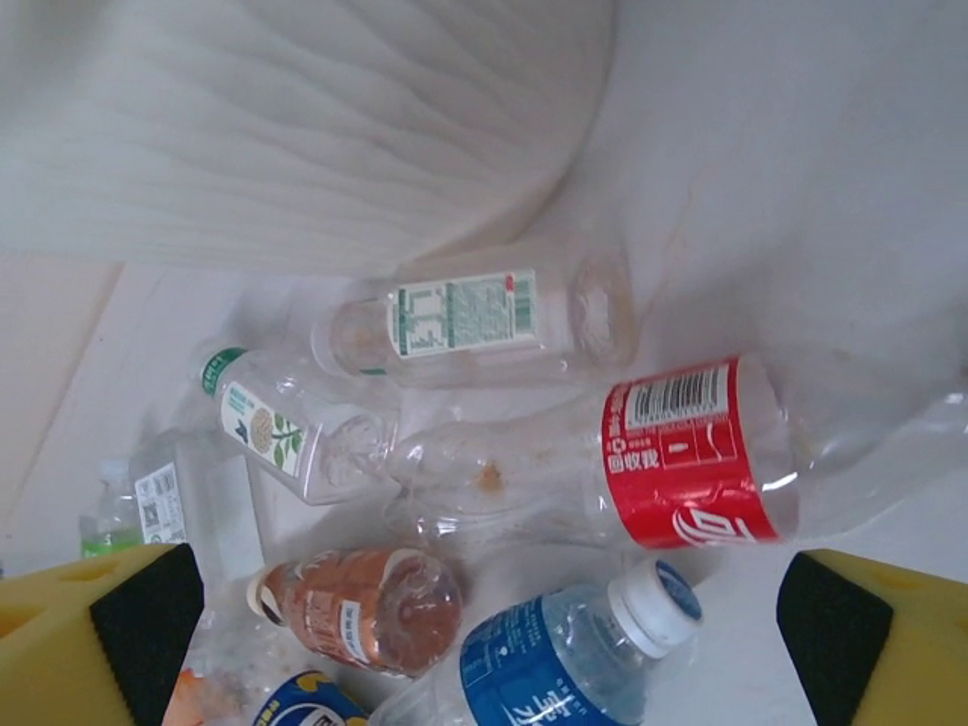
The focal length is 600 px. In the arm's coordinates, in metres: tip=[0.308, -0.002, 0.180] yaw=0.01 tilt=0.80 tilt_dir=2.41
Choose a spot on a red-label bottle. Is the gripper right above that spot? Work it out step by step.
Red-label bottle: pixel (696, 454)
Going straight down, the gripper lands at: (699, 488)
Offset right in the picture ≈ -0.001 m
Offset up in the picture ≈ 0.011 m
Picture right, in the arm's axes = (cos(yaw), sin(yaw)) = (cos(0.01), sin(0.01)) = (1.000, 0.010)
Picture up, in the arm's axes = (-sin(yaw), cos(yaw)) = (-0.010, 1.000)
Move = offset right · picture right + offset up · picture up = -0.001 · (1.000, 0.010) + 0.011 · (-0.010, 1.000) = (-0.001, 0.011) m
Goal = tip + move = (0.308, -0.002) + (-0.001, 0.011) = (0.307, 0.009) m
Length of the move = √((-0.001)² + 0.011²) = 0.011 m
Lined up (within 0.02 m)? 0.011 < 0.02, so yes
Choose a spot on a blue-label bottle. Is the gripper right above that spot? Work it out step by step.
Blue-label bottle: pixel (560, 658)
Going straight down, the gripper lands at: (699, 488)
Offset right in the picture ≈ -0.053 m
Offset up in the picture ≈ -0.068 m
Picture right, in the arm's axes = (cos(yaw), sin(yaw)) = (cos(0.01), sin(0.01)) = (1.000, 0.010)
Picture up, in the arm's axes = (-sin(yaw), cos(yaw)) = (-0.010, 1.000)
Move = offset right · picture right + offset up · picture up = -0.053 · (1.000, 0.010) + (-0.068) · (-0.010, 1.000) = (-0.052, -0.069) m
Goal = tip + move = (0.308, -0.002) + (-0.052, -0.069) = (0.256, -0.071) m
Length of the move = √((-0.052)² + (-0.069)²) = 0.086 m
Lined up (within 0.02 m)? 0.086 ≥ 0.02, so no
